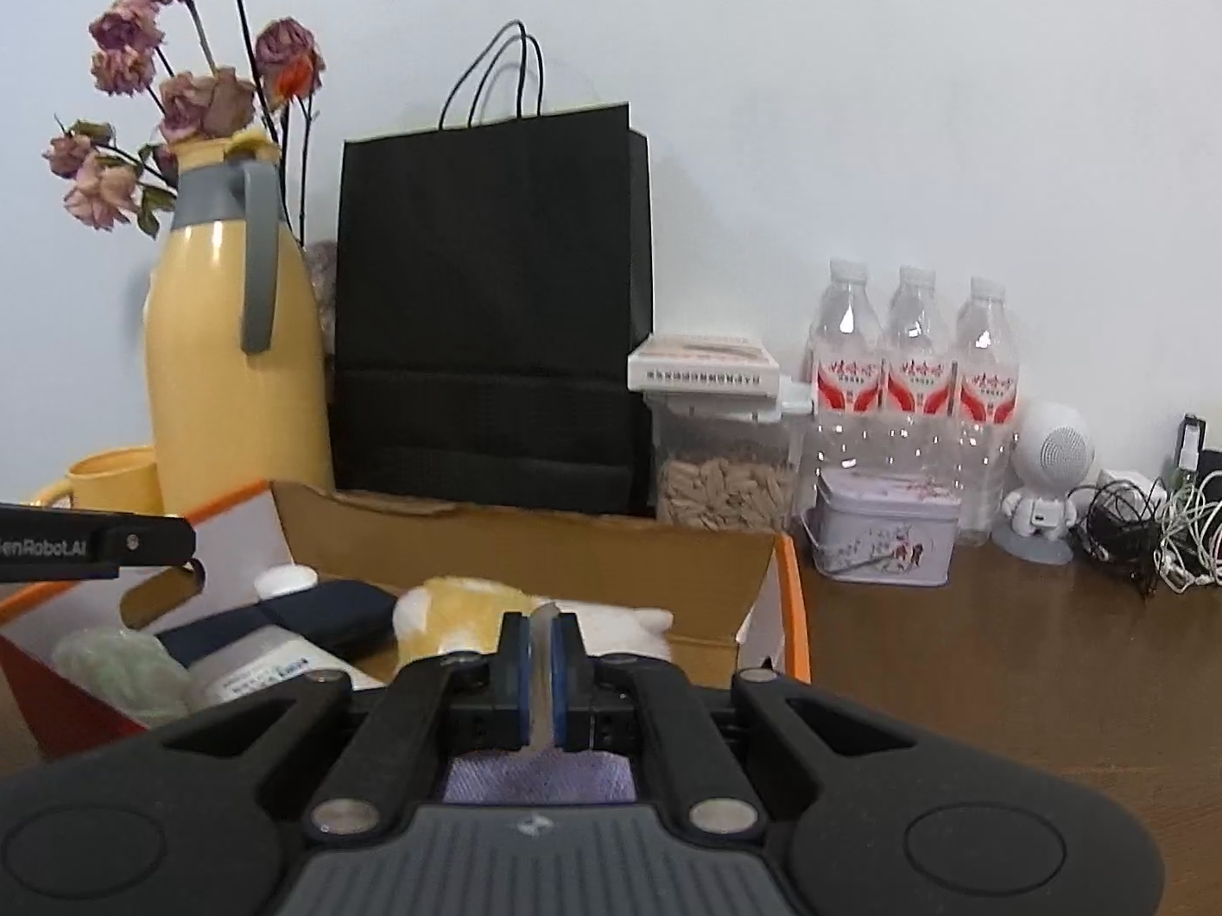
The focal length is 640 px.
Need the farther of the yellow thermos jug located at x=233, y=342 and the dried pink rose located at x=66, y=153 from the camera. the dried pink rose
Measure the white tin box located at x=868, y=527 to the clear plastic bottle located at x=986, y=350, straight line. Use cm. approx. 19.2 centimetres
